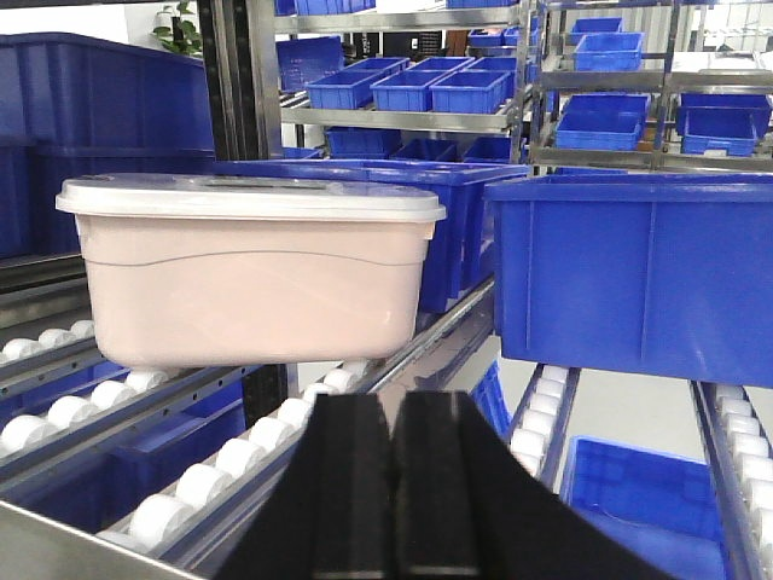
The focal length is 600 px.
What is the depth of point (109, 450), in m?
0.434
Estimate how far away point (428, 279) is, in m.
0.665
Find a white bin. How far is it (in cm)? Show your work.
Position in the image: (246, 284)
Opposite edges: (86, 271), (420, 271)
Span in pixels = 420 − 86 = 334 px
Physical span ≈ 27.2 cm
Depth = focal length × physical span / span in pixels = 600 × 27.2 / 334 = 48.9 cm
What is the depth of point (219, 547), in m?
0.339
